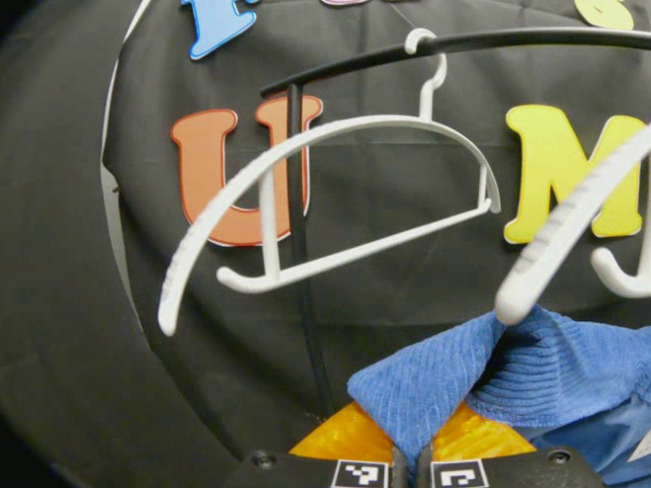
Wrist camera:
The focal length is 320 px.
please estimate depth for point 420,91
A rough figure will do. 45 cm
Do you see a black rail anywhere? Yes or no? yes
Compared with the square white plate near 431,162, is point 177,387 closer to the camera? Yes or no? I can't find the square white plate in this picture.
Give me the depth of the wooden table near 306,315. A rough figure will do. I can't tell, because I don't see any wooden table.
